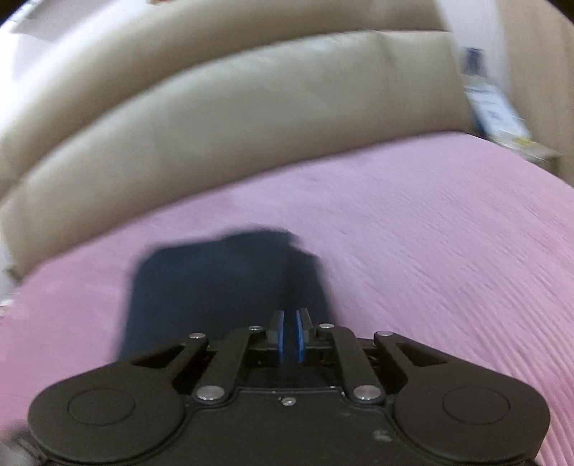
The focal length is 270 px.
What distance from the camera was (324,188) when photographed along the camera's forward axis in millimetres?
624

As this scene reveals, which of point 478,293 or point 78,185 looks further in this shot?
point 78,185

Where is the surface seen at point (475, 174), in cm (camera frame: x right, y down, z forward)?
(46.5, -19.0, 54.2)

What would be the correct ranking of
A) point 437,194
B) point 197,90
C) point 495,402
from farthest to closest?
point 197,90 → point 437,194 → point 495,402

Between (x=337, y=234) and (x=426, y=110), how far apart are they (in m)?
0.669

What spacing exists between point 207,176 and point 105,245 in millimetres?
418

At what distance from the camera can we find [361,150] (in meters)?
0.799

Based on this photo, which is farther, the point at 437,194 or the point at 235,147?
the point at 235,147

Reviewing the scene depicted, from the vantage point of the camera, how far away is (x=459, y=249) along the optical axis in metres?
0.367

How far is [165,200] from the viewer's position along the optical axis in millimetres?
773

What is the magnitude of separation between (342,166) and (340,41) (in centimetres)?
42.4

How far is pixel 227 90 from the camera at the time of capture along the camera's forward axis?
66.4 cm

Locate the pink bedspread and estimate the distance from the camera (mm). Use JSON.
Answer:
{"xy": [448, 233], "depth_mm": 403}

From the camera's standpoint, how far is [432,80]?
70.8 cm

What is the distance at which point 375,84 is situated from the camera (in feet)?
2.317

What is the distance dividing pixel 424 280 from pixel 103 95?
3.218 feet

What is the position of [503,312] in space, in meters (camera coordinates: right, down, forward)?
(0.270, 0.080, 0.256)

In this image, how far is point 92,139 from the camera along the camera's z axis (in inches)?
25.17
